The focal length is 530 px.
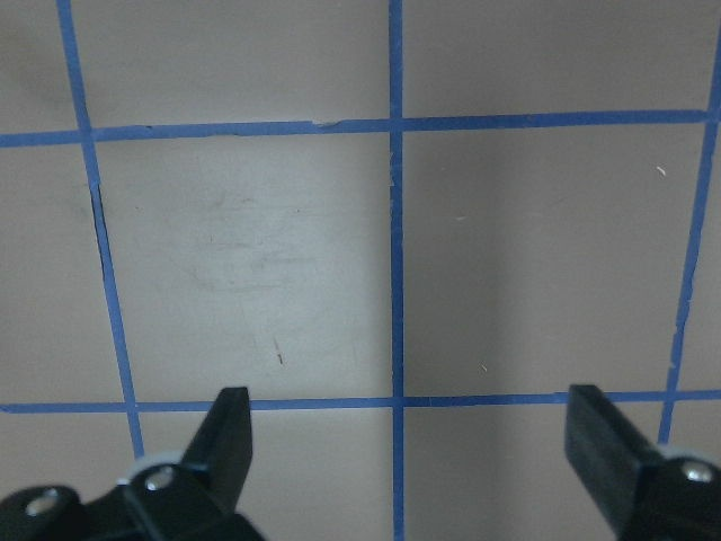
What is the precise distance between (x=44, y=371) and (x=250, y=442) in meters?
0.409

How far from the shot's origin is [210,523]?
0.080 m

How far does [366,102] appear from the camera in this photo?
39.7 cm

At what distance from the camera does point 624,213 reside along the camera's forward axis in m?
0.420

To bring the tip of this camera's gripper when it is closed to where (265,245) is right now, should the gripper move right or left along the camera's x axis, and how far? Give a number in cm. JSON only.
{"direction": "left", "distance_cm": 9.7}

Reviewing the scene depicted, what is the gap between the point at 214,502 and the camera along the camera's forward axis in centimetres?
9.3

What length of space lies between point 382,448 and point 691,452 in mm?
283

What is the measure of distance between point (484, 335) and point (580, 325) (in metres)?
0.081

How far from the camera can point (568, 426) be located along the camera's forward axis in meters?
0.143

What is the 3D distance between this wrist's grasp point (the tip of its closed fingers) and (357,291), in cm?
28.3

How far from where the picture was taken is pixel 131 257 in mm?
434

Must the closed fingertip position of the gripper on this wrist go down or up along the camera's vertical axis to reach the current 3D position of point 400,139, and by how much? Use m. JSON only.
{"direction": "up", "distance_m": 0.138}

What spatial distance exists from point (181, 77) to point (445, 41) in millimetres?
197

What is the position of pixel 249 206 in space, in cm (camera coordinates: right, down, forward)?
(-9.6, -5.0, 42.1)

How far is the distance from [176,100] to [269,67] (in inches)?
2.99

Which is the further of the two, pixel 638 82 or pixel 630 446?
pixel 638 82

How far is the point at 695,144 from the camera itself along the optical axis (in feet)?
1.325

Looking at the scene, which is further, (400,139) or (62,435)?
(62,435)

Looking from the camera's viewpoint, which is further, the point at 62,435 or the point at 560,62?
the point at 62,435

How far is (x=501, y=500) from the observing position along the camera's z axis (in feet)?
1.634

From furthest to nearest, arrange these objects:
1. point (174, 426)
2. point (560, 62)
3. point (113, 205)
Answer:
1. point (174, 426)
2. point (113, 205)
3. point (560, 62)

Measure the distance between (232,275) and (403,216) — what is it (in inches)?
5.89

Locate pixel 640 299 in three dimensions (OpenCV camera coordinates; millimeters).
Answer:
(226, 25, 440)

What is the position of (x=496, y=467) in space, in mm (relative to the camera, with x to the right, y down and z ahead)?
(117, 184, 487)

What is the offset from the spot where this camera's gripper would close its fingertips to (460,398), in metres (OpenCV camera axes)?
(0.069, 0.076, 0.309)

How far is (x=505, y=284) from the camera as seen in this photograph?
0.437m

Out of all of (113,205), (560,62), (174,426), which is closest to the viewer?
(560,62)
